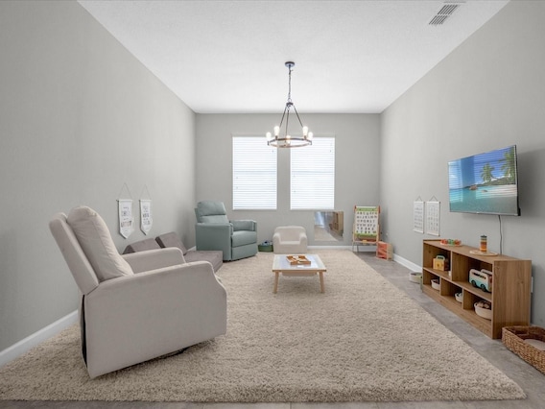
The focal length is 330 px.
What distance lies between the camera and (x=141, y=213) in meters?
4.35

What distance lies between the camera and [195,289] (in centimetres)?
223

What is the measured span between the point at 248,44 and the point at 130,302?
3.11 m

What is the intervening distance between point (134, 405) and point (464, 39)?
4.52 m

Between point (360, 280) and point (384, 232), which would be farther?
point (384, 232)

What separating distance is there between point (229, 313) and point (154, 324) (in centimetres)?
110

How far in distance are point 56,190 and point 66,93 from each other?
853 millimetres

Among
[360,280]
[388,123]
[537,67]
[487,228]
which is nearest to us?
[537,67]

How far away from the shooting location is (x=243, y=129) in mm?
7055

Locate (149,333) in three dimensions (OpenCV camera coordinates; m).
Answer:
(-0.77, 0.81, 2.08)

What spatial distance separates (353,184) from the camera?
276 inches

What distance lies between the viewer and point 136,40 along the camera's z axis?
12.4 ft

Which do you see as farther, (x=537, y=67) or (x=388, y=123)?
(x=388, y=123)

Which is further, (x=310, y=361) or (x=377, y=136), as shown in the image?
(x=377, y=136)

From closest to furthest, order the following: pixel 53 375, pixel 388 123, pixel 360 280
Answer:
1. pixel 53 375
2. pixel 360 280
3. pixel 388 123

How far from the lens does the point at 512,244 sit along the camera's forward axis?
286cm

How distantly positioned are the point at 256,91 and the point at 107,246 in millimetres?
4131

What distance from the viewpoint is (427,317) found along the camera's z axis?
116 inches

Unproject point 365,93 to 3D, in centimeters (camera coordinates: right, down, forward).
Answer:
(160, -191, 560)

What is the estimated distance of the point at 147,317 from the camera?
2071mm

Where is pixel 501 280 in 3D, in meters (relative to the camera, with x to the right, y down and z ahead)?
(1.81, 0.60, 2.53)

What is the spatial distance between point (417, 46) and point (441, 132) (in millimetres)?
1114

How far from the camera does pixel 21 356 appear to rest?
2318 mm
